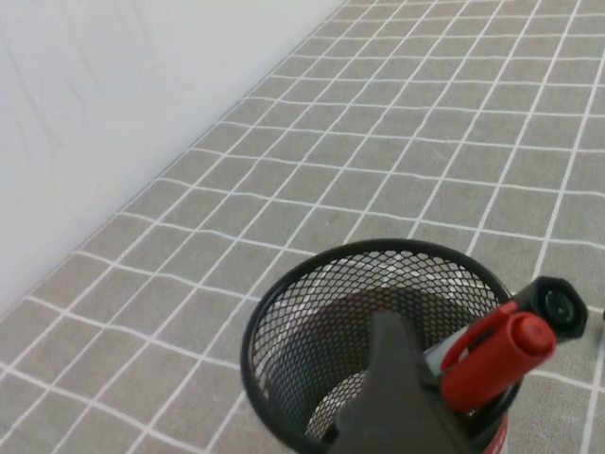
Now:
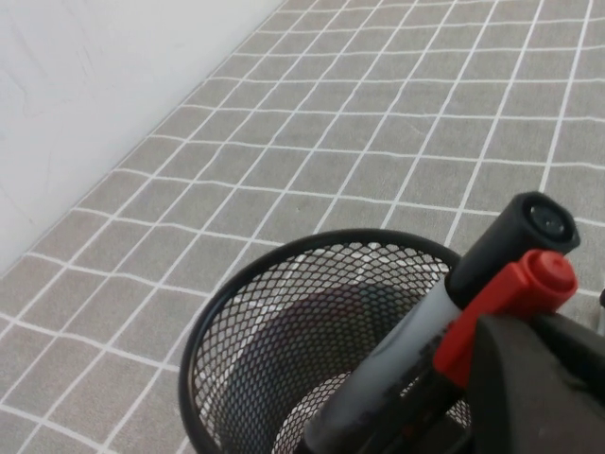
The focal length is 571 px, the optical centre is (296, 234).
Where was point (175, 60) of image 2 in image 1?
[216, 79]
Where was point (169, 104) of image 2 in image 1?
[208, 120]
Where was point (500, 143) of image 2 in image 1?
[518, 170]
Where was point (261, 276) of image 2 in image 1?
[308, 276]
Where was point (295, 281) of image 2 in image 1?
[335, 282]
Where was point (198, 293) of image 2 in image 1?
[235, 294]
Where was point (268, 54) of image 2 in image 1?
[302, 77]
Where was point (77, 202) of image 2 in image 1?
[122, 208]
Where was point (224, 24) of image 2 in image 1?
[262, 47]
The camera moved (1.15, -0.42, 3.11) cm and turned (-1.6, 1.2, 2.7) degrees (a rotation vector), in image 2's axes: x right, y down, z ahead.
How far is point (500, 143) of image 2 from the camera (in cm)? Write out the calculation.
In image 1: (518, 170)
Lens distortion: small
Corrected for the turn = (518, 170) rotated by (1.6, -1.2, -2.7) degrees = (502, 144)
Disparity in x = 502 - 500 = 2 px, too small to triangulate
Depth by eye ≈ 36.1 cm
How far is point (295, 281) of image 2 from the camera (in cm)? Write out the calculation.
In image 1: (335, 282)
Lens distortion: small
Corrected for the turn = (335, 282) rotated by (1.6, -1.2, -2.7) degrees = (325, 264)
Disparity in x = 325 - 295 = 30 px
Pixels from centre = 325 - 296 = 29 px
Depth = (focal length · move right - pixels from centre · move ahead) / disparity = (571 · 1.15 - 29 · 3.11) / 30 = (656.65 - 90.19) / 30 = 566.46 / 30 = 18.9 cm
